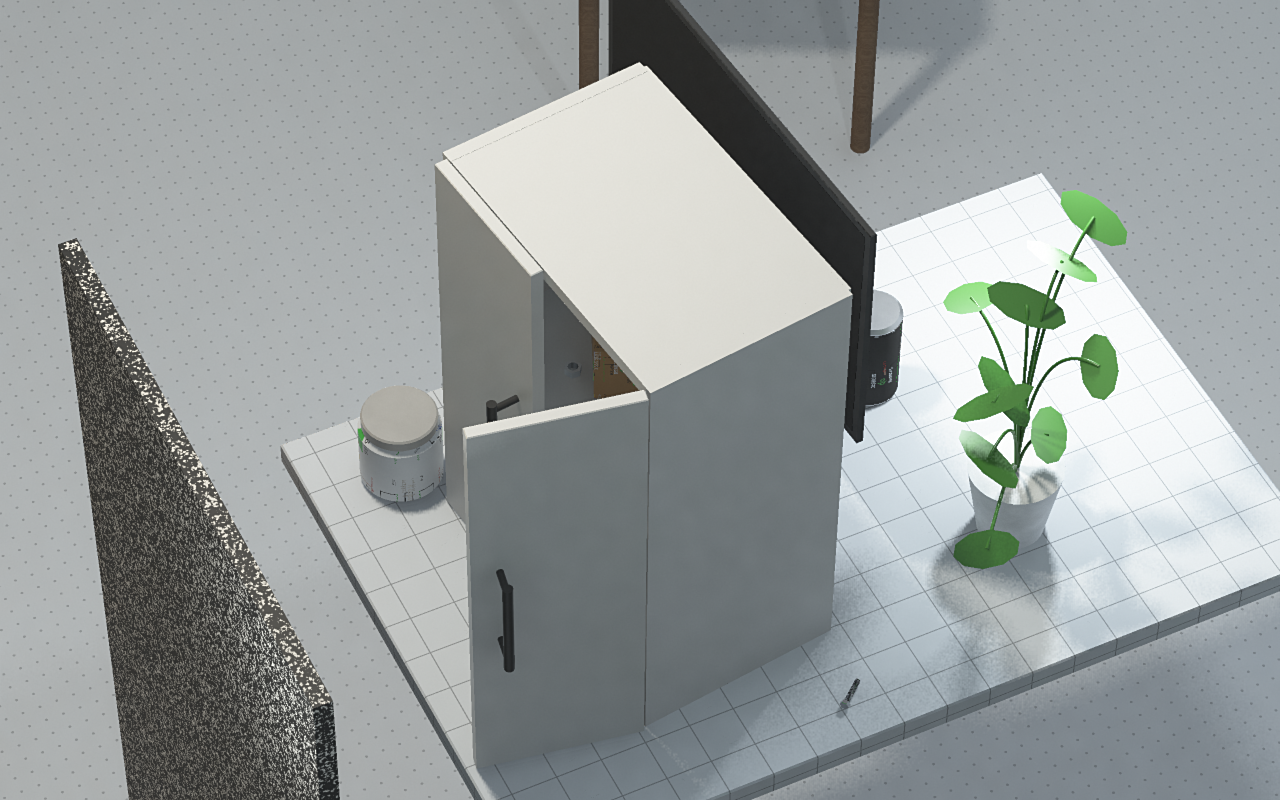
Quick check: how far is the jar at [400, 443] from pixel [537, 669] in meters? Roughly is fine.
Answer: ~0.4 meters
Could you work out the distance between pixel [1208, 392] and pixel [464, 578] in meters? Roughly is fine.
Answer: ~1.7 meters
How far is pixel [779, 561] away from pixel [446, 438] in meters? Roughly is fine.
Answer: ~0.4 meters
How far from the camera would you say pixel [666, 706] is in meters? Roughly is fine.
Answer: ~4.7 meters
